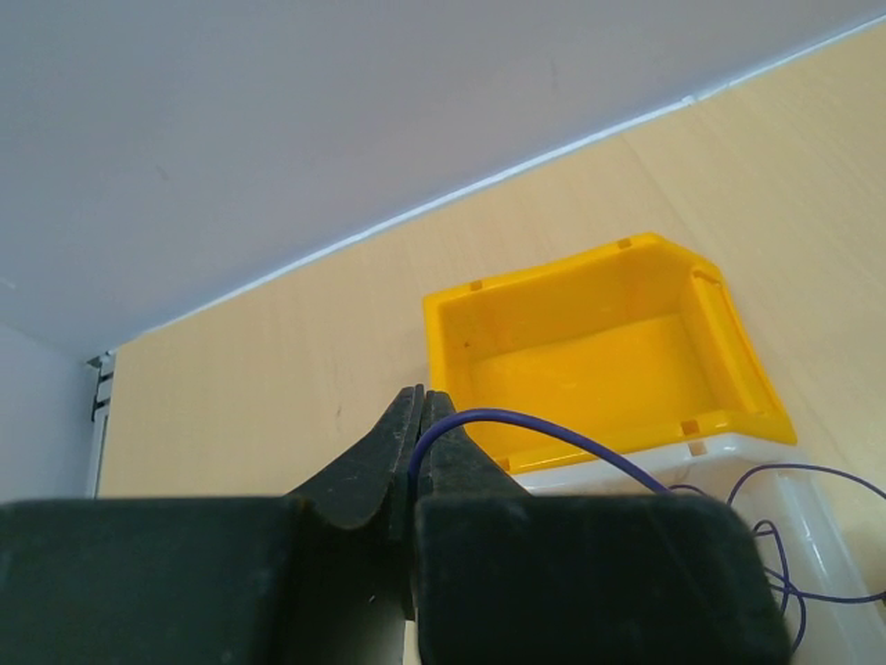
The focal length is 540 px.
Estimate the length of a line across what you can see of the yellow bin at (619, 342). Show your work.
True size ≈ 17.9 cm
Opposite edges: (429, 355), (747, 336)
Apparent size = √((747 - 429)² + (355 - 336)²) = 319 px
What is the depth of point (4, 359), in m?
0.469
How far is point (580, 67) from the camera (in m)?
0.410
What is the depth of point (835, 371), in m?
0.310
